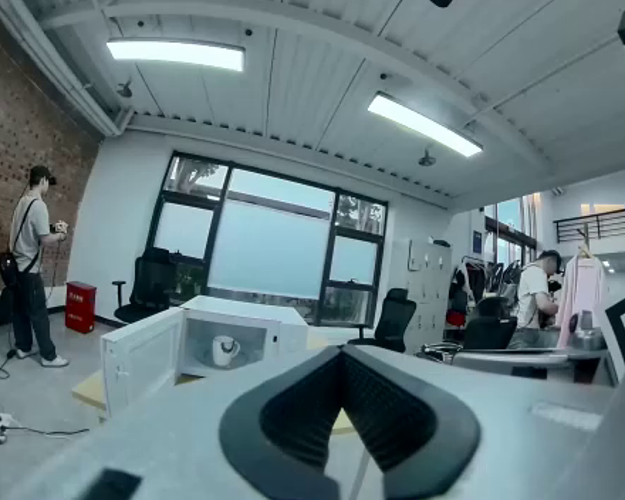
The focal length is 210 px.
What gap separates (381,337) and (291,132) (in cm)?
279.7

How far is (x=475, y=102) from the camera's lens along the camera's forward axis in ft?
4.432

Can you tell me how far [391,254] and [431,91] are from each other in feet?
7.167

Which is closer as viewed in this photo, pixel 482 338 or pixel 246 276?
pixel 482 338

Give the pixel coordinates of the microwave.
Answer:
(245, 327)

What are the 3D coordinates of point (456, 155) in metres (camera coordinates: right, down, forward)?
(1.832, -1.221, 2.258)

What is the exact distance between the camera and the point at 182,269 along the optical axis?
109.55 inches

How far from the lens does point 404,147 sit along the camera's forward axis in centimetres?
242.1

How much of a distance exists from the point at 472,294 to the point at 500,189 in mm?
1833

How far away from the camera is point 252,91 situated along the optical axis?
76.67 inches

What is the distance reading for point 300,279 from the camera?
3.149 metres

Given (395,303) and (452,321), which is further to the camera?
(452,321)

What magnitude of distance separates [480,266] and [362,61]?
150.88 inches

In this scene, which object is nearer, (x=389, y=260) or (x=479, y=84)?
(x=479, y=84)

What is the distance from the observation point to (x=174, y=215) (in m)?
2.809

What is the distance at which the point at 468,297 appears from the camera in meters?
3.090

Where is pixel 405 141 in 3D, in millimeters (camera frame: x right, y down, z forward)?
(1120, -1337, 2298)

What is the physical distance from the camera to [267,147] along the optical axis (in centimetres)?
278.9
